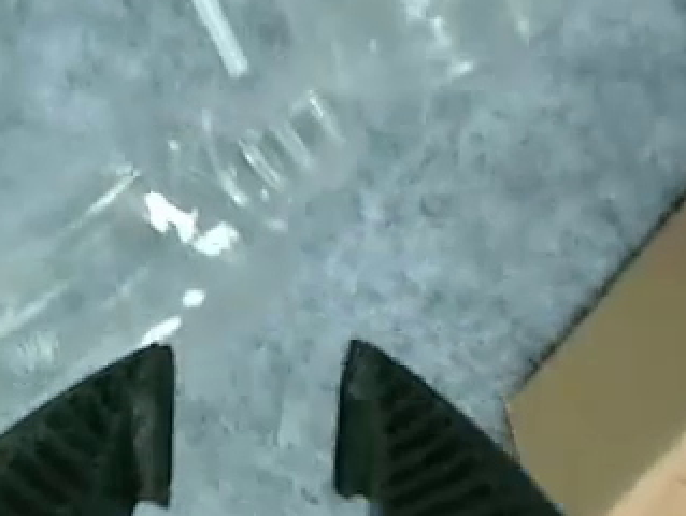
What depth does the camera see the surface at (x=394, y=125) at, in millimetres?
approximately 171 millimetres
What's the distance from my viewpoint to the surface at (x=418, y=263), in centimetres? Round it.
approximately 19 centimetres
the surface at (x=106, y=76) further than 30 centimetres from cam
nope
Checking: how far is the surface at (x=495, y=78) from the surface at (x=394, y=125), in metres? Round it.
approximately 0.02 metres
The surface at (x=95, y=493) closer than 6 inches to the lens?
yep
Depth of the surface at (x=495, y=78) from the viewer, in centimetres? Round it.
approximately 17 centimetres
